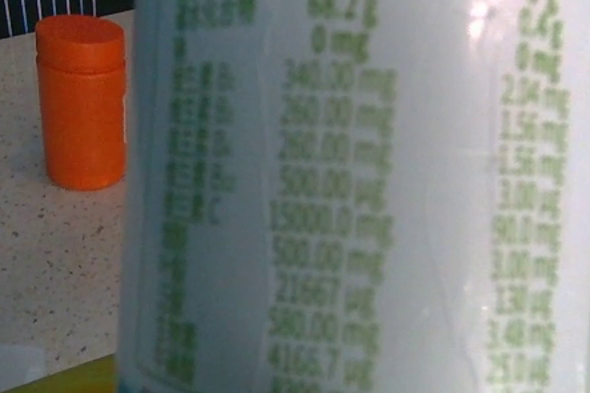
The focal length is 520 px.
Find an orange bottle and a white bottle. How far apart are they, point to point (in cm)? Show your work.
Orange bottle: at (79, 47), depth ≈ 30.6 cm
White bottle: at (384, 124), depth ≈ 4.2 cm
Gap in the image plane ≈ 17.5 cm
Depth gap = 30.6 - 4.2 = 26.4 cm
Total distance = sqrt(gap in the image plane^2 + depth gap^2) = sqrt(17.5^2 + 26.4^2) = 31.7 cm
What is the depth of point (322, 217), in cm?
4.3
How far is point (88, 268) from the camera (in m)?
0.30
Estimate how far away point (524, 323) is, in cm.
4.4
